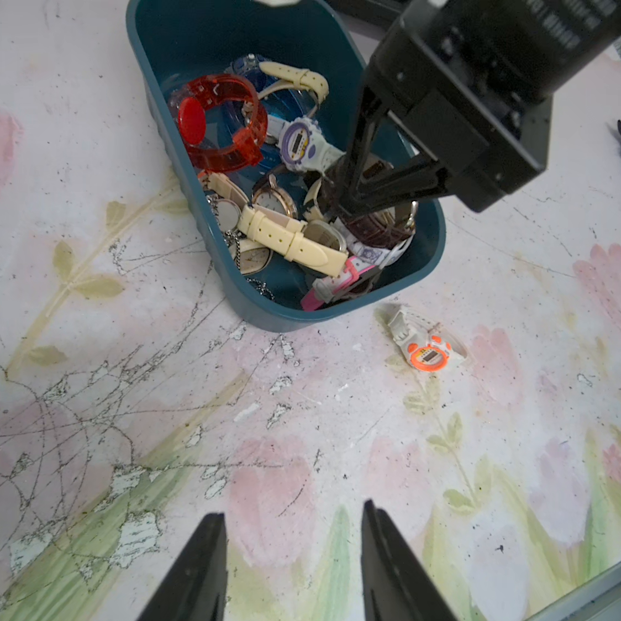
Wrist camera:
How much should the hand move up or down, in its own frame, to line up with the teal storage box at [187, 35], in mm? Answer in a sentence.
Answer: The gripper's vertical error to the teal storage box at [187, 35], expressed in its own frame, is 142 millimetres up.
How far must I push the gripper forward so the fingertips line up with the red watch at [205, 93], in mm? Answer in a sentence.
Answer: The red watch at [205, 93] lies ahead of the gripper tips, along the gripper axis, by 252 millimetres.
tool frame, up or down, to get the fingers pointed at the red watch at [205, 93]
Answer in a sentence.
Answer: To aim directly at the red watch at [205, 93], the end effector must shift, in its own frame, up.
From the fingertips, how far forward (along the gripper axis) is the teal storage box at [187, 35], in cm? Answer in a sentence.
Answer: The forward distance from the fingertips along the tool axis to the teal storage box at [187, 35] is 27.5 centimetres.
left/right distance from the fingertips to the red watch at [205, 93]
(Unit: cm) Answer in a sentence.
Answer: The side offset from the fingertips to the red watch at [205, 93] works out to 6.5 centimetres left.
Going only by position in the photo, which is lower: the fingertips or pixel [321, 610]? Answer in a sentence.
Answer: Pixel [321, 610] is lower in the photo.
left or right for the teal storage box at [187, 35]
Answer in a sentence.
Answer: To center on the teal storage box at [187, 35], the arm must translate left.
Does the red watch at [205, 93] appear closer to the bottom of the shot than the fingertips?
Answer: No.
